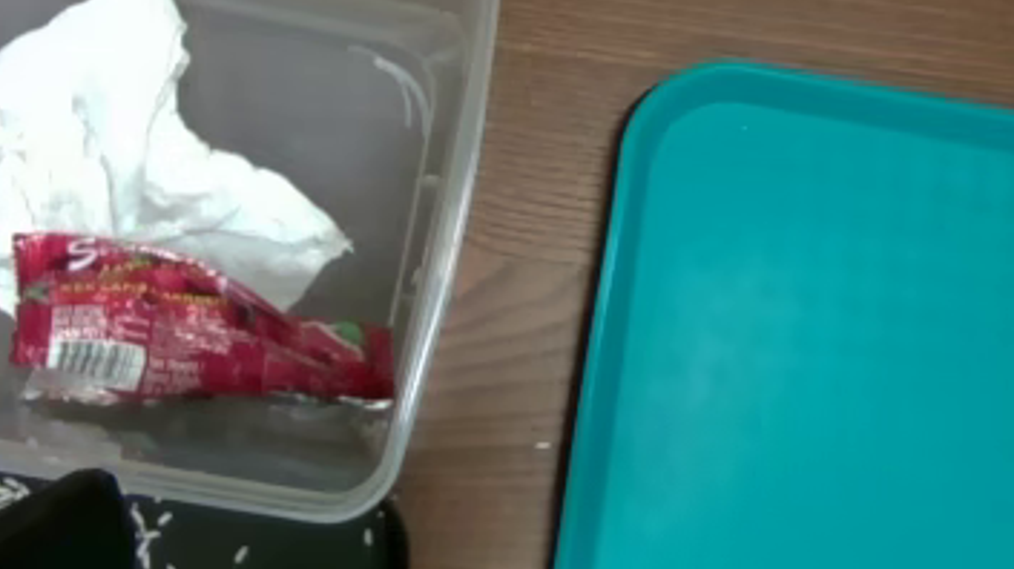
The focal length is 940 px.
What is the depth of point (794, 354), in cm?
38.4
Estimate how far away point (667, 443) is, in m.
0.37
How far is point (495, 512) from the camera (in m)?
0.36
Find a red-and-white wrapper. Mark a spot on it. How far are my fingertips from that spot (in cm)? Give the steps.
Where the fingertips would meet: at (570, 523), depth ≈ 9.5 cm
Red-and-white wrapper: at (139, 329), depth ≈ 32.7 cm
Ahead = object depth − fingertip depth = 32.7 − 9.5 = 23.2 cm
Right of the fingertips ≈ -15.4 cm
Down from the fingertips ≈ 1.4 cm
Total distance = √(ahead² + right² + down²) = √(23.2² + (-15.4)² + 1.4²) = 27.9 cm
